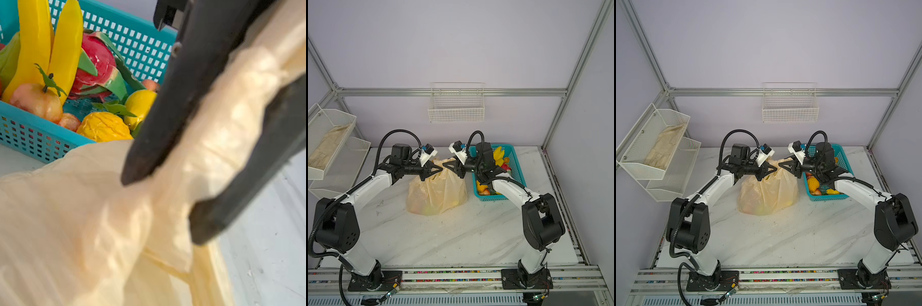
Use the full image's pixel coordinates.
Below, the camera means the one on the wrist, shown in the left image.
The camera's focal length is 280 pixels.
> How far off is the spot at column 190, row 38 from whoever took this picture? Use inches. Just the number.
3
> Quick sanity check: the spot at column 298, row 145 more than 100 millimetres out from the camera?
no
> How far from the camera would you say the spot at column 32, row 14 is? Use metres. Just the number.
0.30
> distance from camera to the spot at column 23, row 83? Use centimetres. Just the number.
29
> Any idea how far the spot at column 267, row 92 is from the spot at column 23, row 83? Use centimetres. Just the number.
29
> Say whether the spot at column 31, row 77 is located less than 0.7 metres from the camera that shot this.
yes
